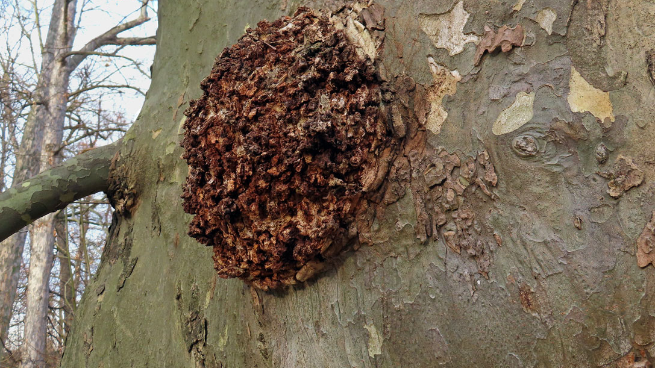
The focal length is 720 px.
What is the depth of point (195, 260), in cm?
122.8
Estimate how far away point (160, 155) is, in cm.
138.2
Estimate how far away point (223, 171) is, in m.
0.99
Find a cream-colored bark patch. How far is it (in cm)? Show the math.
Pixel: (438, 93)
Edges: (434, 133), (444, 67)
Apparent span = sqrt((444 - 434)**2 + (133 - 67)**2) = 67 px
Physical span ~ 8.6 cm
Depth = focal length * physical span / apparent span = 720 * 8.6 / 67 = 92.4 cm
